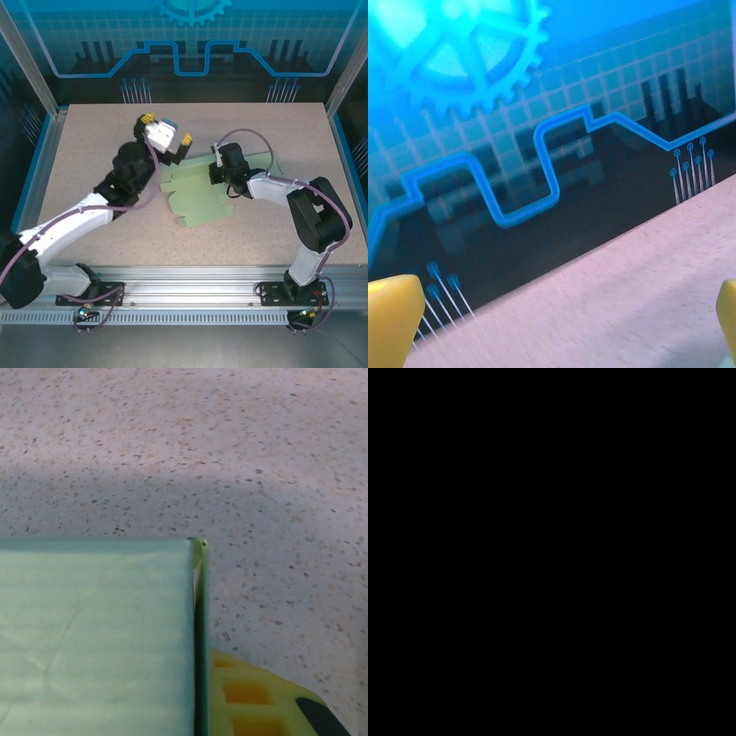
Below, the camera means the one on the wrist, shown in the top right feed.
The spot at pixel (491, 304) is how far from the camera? Approx. 580 mm.
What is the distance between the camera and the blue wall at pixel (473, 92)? Approx. 469 mm.
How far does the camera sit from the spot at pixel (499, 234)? Approx. 552 mm.
